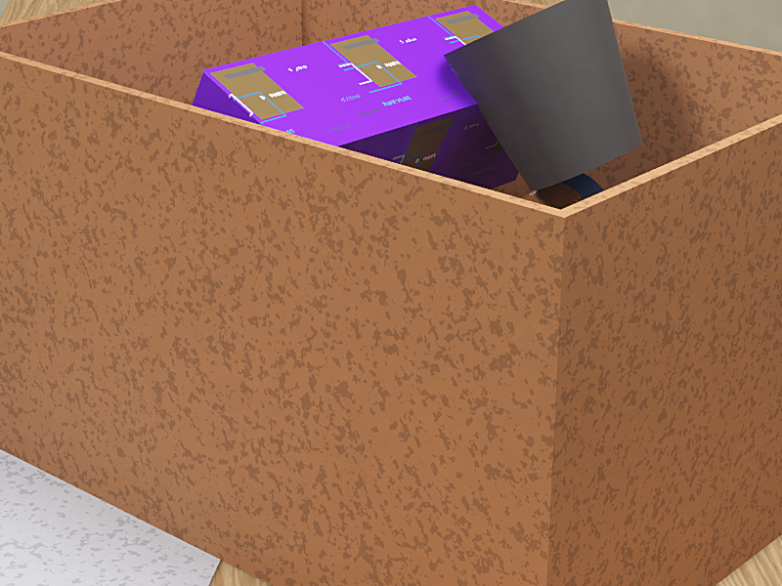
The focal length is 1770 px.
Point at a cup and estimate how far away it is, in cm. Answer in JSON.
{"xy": [552, 91], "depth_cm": 82.5}
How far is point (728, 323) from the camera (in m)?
0.763
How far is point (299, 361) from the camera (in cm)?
76.1
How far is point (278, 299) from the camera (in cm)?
75.8
